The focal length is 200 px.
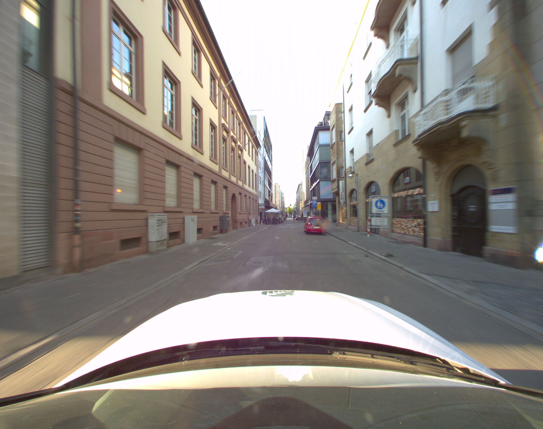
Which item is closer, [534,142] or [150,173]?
[534,142]

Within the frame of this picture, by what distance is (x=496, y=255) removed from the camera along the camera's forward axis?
18.3ft

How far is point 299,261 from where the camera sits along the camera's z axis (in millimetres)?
6949

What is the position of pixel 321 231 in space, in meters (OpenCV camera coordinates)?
(3.65, 1.40, 16.12)

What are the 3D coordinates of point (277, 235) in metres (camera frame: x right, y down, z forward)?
(0.20, 1.72, 16.13)

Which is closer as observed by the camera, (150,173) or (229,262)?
(229,262)

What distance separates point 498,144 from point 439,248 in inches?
152

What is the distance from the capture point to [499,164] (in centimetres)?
549

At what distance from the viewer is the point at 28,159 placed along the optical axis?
4.56 m

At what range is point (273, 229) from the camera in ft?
79.8

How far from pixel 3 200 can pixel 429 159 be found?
473 inches

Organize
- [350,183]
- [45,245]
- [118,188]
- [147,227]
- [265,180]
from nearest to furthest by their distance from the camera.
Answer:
[45,245] < [118,188] < [147,227] < [350,183] < [265,180]

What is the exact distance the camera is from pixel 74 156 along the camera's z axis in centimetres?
516

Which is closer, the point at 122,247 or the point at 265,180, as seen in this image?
the point at 122,247

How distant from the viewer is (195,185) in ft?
41.8

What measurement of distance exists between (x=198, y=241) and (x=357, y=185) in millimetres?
12510

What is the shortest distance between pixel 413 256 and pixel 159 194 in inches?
404

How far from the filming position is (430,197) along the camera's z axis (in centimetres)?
819

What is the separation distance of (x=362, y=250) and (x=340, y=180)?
13.2 metres

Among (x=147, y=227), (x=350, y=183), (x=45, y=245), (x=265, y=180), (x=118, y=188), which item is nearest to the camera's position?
(x=45, y=245)

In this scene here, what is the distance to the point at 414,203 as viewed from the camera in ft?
34.5

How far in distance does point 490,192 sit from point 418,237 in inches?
160

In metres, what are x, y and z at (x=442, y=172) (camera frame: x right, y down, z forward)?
(6.18, -1.49, 7.52)
